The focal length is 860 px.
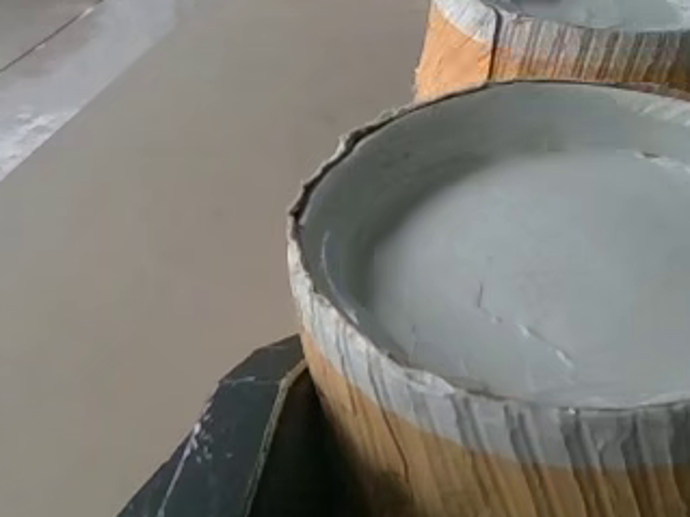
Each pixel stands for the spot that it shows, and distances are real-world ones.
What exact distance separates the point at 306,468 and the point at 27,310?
0.14 metres

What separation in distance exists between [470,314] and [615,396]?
1.6cm

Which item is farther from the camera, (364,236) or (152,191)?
(152,191)

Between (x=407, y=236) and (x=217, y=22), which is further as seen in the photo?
(x=217, y=22)

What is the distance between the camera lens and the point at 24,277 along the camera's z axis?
20.7cm

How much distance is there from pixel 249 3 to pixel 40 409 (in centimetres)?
19.9

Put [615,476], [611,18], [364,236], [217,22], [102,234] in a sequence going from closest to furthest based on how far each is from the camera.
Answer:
[615,476]
[364,236]
[611,18]
[102,234]
[217,22]

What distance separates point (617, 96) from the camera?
97 millimetres

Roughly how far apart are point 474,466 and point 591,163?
44 millimetres

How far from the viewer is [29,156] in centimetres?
24.7

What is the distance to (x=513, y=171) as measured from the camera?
9.4cm

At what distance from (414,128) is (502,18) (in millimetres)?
22

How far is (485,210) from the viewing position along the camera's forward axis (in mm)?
89

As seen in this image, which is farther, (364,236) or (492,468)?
(364,236)

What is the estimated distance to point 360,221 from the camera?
0.286 feet

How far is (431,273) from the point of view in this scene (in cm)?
8.1

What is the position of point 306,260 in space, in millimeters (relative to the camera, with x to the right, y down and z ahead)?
(-3, 0, 80)

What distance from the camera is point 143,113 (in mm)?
266

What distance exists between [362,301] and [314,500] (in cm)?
1.9

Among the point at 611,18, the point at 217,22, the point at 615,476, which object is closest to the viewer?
the point at 615,476

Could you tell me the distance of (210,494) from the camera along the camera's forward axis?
0.224ft

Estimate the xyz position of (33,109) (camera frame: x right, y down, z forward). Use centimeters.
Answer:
(-8.9, -4.3, 26.7)

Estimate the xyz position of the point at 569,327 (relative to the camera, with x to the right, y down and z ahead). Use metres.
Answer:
(0.019, 0.006, 0.072)
